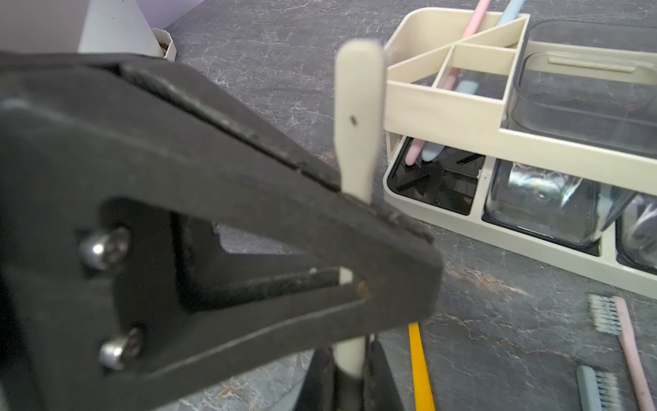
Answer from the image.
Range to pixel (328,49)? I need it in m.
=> ~0.404 m.
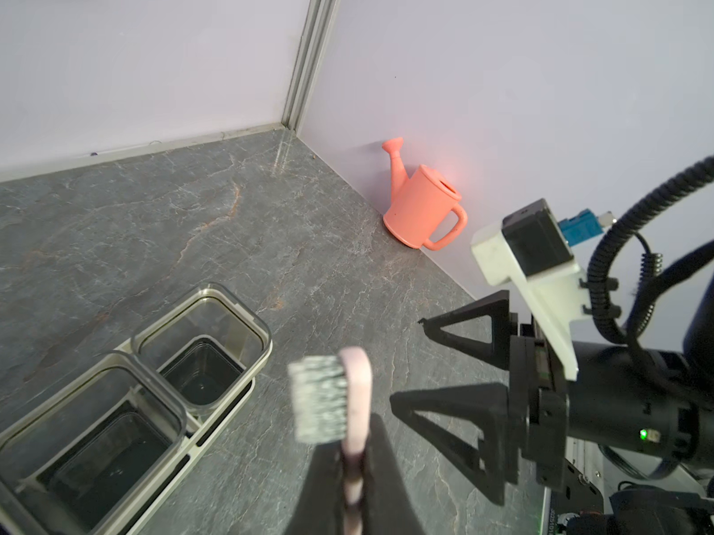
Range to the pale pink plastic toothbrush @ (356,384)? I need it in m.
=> ~0.070 m.
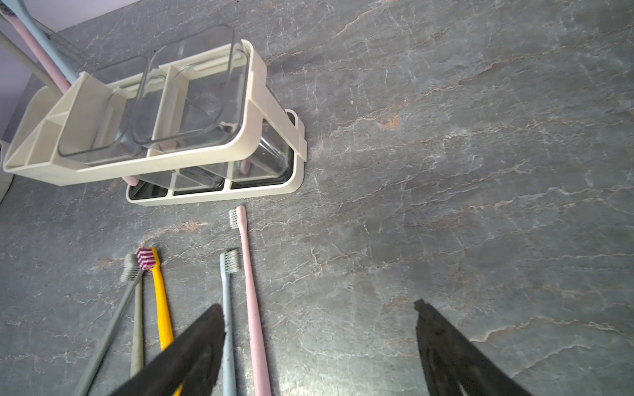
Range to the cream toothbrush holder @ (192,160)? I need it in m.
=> ~0.157 m.
